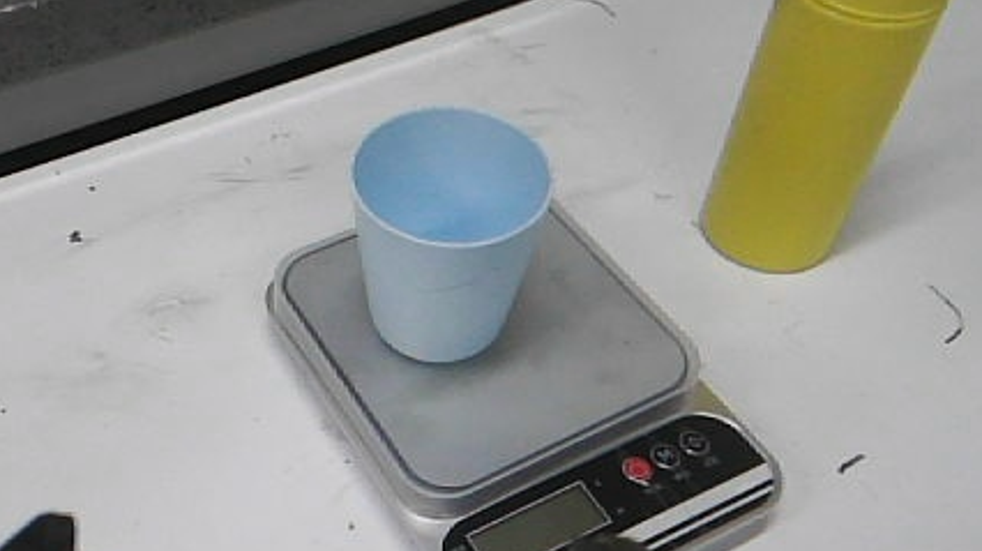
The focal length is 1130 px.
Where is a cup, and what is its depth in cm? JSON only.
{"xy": [452, 183], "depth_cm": 45.4}
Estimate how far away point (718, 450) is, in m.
0.456
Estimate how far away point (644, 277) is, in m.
0.547
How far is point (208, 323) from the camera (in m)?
0.528
